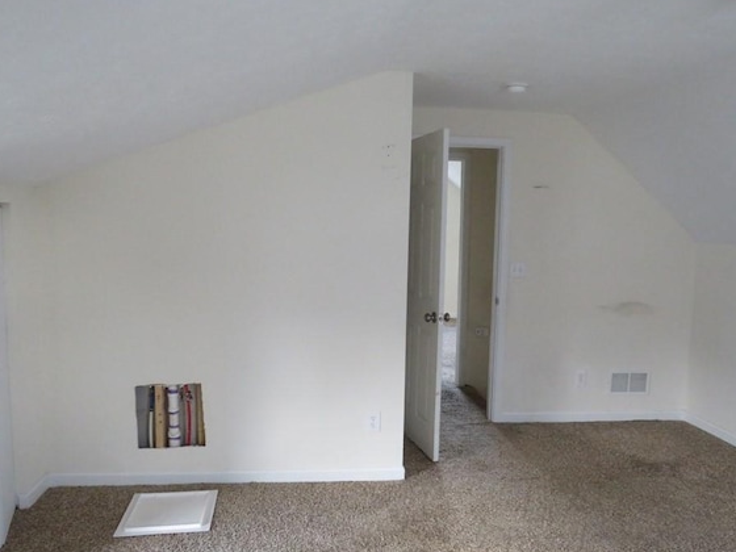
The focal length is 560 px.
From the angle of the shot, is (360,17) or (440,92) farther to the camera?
(440,92)

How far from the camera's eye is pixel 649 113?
326cm

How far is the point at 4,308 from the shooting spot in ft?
8.35

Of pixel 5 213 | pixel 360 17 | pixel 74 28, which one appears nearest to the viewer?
pixel 74 28

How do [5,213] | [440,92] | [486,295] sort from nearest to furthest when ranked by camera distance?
[5,213], [440,92], [486,295]

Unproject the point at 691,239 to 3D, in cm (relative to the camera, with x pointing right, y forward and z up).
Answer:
(236, 400, 26)

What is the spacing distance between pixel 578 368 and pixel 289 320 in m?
2.26

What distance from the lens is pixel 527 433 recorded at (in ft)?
12.5

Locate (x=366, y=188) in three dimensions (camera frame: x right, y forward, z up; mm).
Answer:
(-10, 3003, 471)

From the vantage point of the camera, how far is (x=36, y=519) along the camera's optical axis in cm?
262

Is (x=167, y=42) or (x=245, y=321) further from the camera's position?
(x=245, y=321)

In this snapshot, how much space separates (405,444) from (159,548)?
165cm

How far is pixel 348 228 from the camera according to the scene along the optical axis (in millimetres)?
3013

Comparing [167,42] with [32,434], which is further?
[32,434]

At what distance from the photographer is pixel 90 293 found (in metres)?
2.92

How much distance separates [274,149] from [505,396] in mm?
2406

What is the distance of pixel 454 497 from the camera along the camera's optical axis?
289cm

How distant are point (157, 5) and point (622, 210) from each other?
3467 millimetres

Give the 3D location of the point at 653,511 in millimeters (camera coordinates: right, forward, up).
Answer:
(1439, 2749, -1188)

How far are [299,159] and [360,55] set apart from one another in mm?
665

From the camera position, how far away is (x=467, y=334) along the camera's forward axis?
483 cm

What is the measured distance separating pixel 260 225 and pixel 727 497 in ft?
9.49

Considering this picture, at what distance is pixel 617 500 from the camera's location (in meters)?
2.87
